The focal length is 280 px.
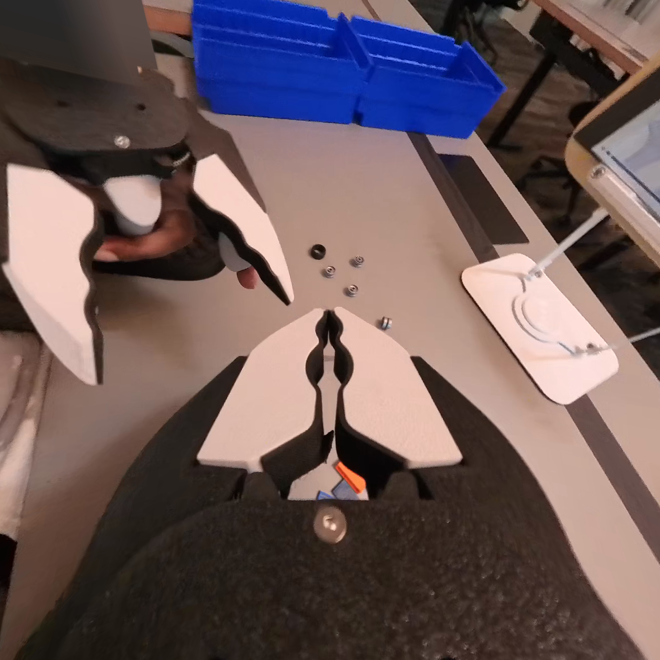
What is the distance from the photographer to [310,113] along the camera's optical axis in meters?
0.530

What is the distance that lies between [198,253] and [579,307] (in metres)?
0.579

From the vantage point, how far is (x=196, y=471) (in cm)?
6.2

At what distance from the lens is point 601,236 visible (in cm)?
188.4

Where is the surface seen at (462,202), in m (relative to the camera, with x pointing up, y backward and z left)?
(0.240, -0.522, -0.250)

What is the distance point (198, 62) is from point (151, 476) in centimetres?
59.3

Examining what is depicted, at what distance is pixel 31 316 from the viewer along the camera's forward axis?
11.2 centimetres

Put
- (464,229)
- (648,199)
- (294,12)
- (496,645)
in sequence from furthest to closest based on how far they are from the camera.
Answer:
(294,12) > (464,229) > (648,199) > (496,645)

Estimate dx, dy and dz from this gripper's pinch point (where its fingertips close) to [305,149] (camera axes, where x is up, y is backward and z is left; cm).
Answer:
(31.8, -35.6, 4.5)

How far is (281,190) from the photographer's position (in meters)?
0.439

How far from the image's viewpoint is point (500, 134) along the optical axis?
6.881 feet

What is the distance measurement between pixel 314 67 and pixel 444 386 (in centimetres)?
59.2

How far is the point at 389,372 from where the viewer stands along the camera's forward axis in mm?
89

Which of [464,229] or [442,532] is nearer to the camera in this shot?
[442,532]

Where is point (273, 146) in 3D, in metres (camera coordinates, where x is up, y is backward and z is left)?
(0.321, -0.485, 0.099)

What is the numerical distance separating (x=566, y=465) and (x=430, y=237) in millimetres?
357

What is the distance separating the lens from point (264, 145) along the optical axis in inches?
18.96

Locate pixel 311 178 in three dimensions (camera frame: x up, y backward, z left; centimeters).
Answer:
(25.5, -46.7, 3.2)

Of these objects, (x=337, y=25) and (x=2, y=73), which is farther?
(x=337, y=25)

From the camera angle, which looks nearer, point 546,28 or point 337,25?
point 337,25

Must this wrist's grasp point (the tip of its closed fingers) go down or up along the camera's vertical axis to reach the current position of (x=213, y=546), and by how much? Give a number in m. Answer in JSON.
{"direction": "down", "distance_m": 0.045}

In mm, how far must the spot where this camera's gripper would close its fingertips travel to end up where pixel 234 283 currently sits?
239

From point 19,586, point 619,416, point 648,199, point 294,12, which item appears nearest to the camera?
point 19,586

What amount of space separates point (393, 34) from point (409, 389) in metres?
0.843

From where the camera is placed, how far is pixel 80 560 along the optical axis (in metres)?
0.209

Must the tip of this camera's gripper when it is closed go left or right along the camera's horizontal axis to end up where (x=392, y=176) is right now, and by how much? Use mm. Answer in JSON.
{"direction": "right", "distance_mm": 115}

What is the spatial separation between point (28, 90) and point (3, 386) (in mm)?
233
